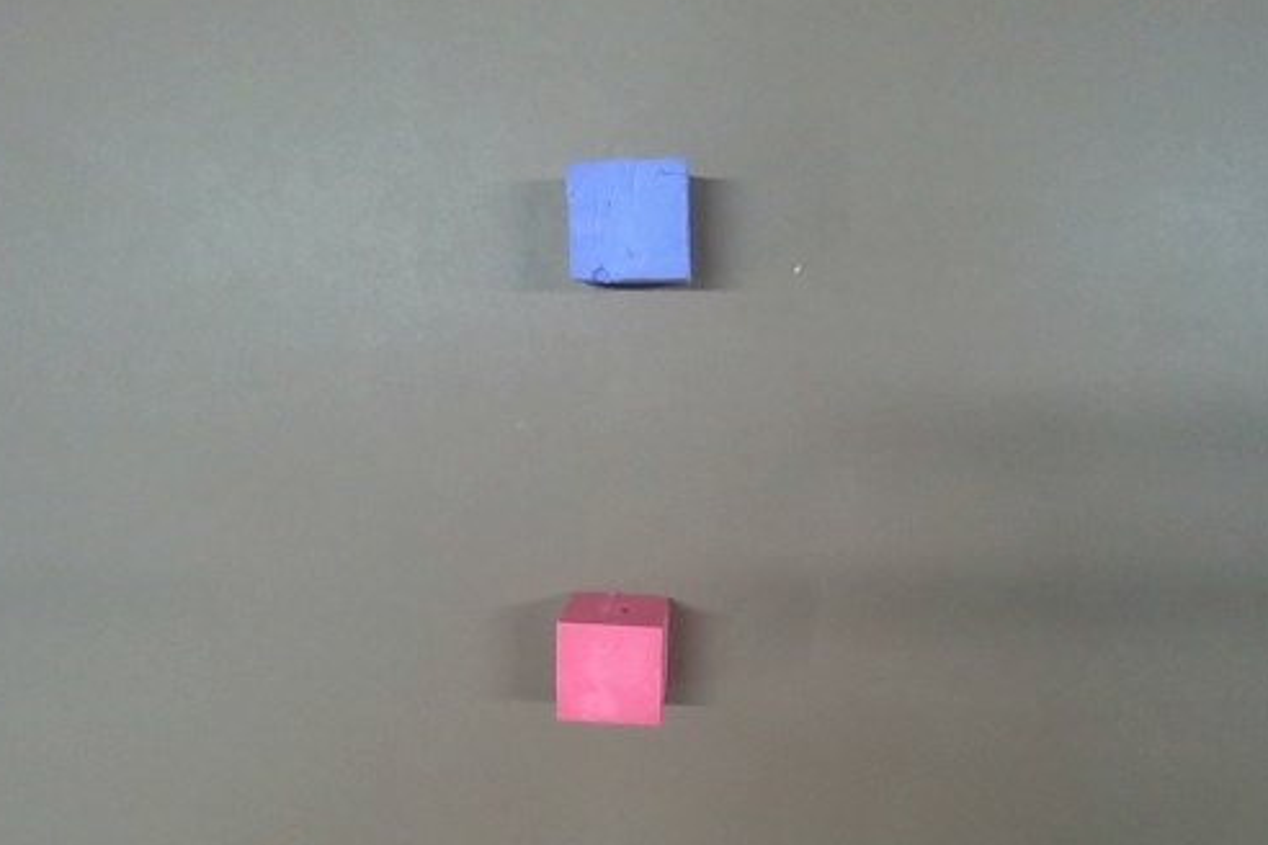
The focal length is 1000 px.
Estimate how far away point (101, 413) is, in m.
0.602
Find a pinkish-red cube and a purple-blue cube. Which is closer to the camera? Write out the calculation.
Pinkish-red cube: pixel (612, 660), depth ≈ 56.3 cm
Purple-blue cube: pixel (630, 222), depth ≈ 50.4 cm
Compare the depths: 50.4 < 56.3
Closer: purple-blue cube
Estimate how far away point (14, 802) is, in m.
0.666
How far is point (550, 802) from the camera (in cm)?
64.7
